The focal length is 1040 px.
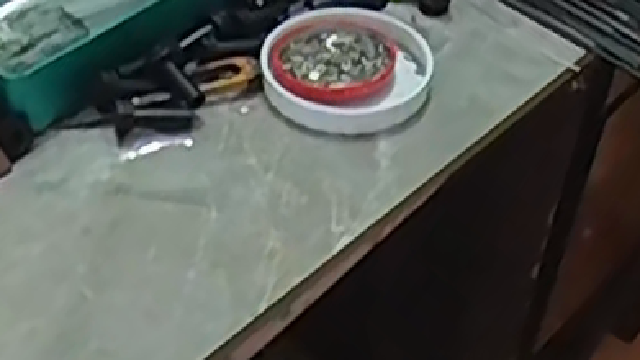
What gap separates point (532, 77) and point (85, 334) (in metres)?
0.279

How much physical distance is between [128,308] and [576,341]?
1096 millimetres

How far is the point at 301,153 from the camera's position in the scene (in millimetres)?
512

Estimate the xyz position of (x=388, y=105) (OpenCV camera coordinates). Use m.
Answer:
(0.035, -0.038, 0.528)

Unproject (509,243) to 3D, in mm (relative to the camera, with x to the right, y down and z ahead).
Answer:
(178, 59, 971)

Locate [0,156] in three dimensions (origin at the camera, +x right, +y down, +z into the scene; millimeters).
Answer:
(-151, -11, 491)

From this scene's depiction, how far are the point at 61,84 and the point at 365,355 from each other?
2.357ft

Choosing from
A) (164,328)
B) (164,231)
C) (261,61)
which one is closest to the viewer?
(164,328)

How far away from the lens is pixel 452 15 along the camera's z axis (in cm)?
59.8

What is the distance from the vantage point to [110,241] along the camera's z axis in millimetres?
465

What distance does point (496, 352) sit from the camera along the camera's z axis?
3.522 ft

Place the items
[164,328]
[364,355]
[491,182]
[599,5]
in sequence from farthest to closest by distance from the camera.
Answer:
[364,355]
[491,182]
[599,5]
[164,328]

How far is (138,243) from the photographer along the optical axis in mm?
466

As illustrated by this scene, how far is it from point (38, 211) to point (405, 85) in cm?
20.0

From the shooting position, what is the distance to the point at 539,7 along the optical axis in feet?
2.000

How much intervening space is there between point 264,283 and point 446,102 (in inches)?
6.22

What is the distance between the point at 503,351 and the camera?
3.496 ft

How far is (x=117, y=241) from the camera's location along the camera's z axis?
0.466 m

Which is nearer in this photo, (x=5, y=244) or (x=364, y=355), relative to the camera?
(x=5, y=244)

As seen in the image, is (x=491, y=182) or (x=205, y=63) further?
(x=491, y=182)

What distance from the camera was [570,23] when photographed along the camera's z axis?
0.603 meters

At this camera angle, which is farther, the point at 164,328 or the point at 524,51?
the point at 524,51

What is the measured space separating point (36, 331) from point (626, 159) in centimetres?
93.9
